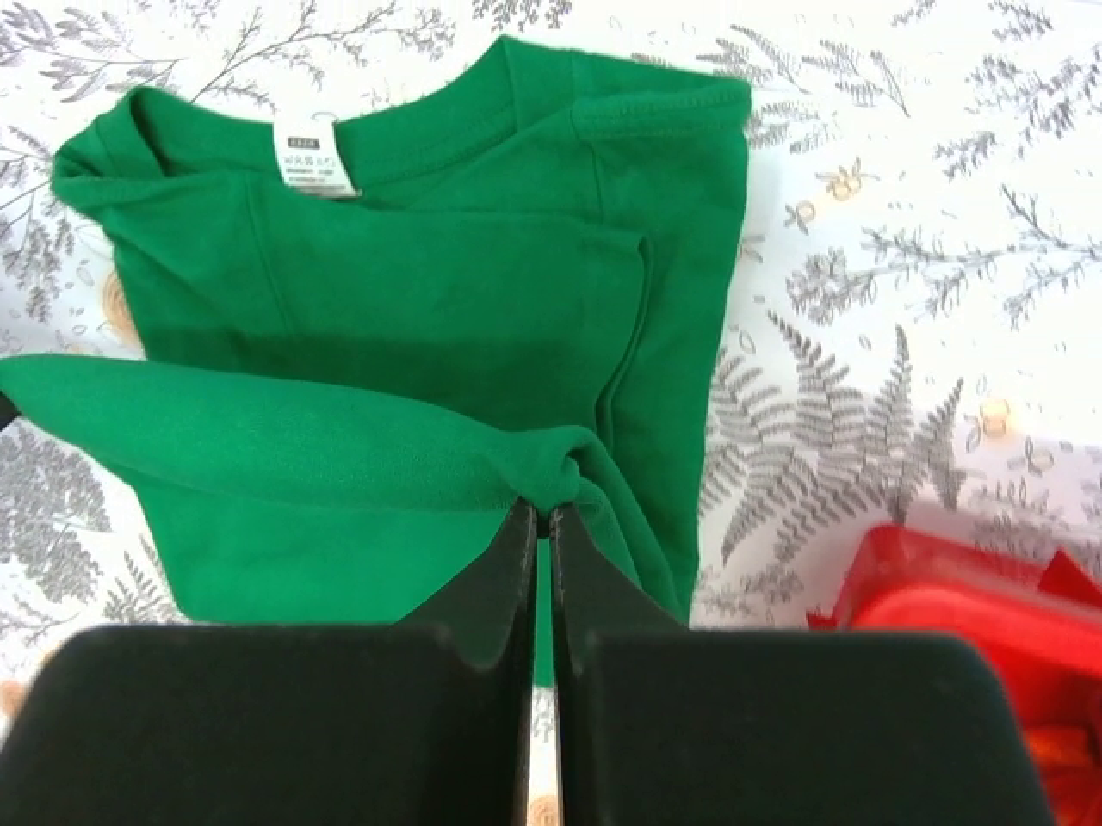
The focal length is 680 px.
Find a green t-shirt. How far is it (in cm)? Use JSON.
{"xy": [445, 343], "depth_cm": 27.3}
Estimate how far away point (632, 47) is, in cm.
22.5
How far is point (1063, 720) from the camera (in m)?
0.252
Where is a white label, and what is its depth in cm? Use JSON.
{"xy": [307, 159], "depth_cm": 26.0}
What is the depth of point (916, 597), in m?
0.177
